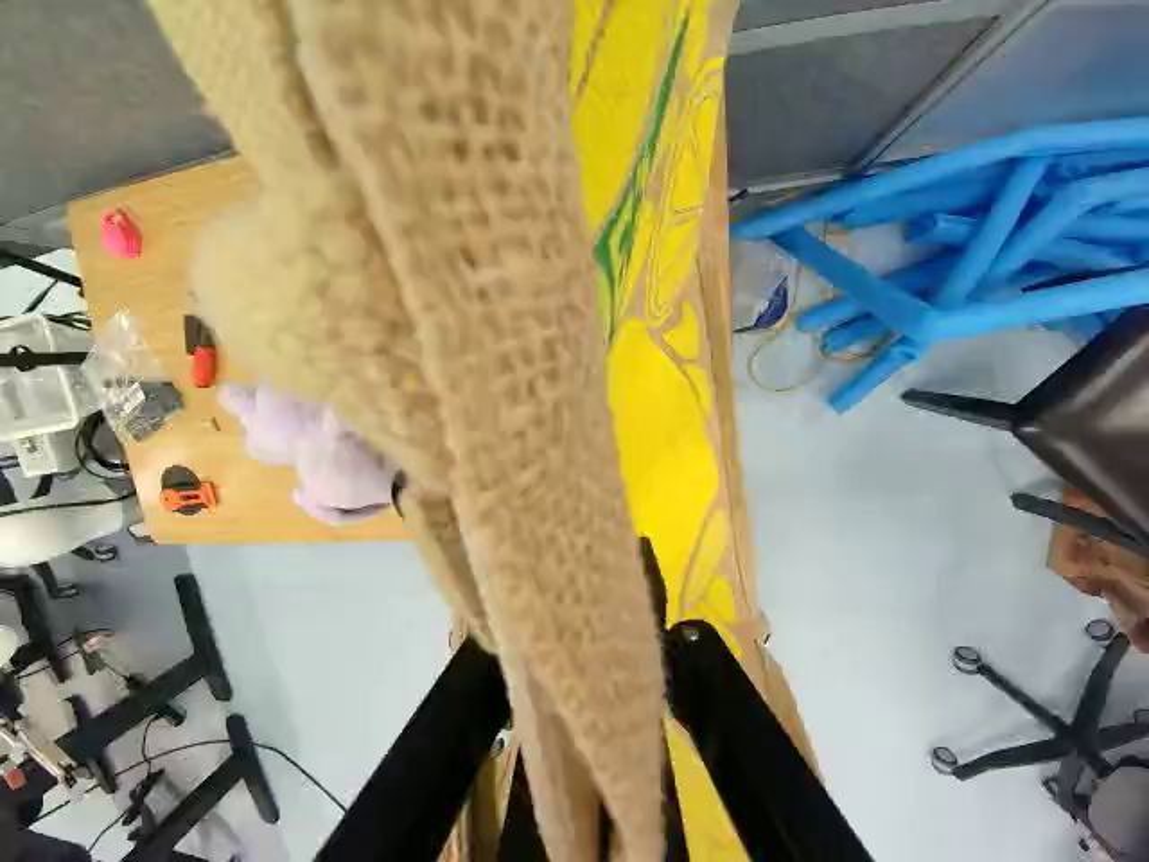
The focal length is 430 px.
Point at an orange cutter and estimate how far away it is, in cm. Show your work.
Pixel: (187, 492)
Opposite edges: (187, 516), (191, 469)
Size in pixels = √((191 - 187)² + (516 - 469)²) = 47 px
True size ≈ 8.6 cm
Distance = focal length × true size / size in pixels = 430 × 8.6 / 47 = 78.7 cm
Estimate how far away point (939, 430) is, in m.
1.20
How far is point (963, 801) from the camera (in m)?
1.41
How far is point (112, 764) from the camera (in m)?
2.10
